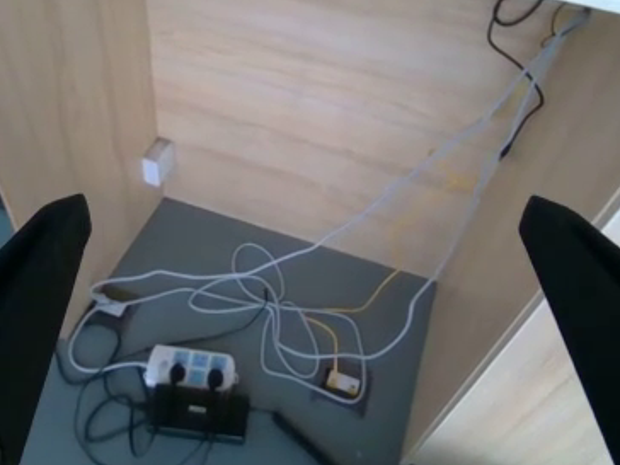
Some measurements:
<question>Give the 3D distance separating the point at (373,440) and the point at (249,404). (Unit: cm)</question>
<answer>~25.1 cm</answer>
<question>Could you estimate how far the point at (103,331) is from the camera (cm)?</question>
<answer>~118.5 cm</answer>
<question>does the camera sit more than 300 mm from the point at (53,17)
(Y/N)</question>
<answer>Y</answer>
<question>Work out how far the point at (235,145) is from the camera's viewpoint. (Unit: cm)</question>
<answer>~122.4 cm</answer>
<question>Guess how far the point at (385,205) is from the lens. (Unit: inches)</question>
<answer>~48.6 in</answer>
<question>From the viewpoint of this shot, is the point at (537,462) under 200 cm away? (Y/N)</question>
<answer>Y</answer>
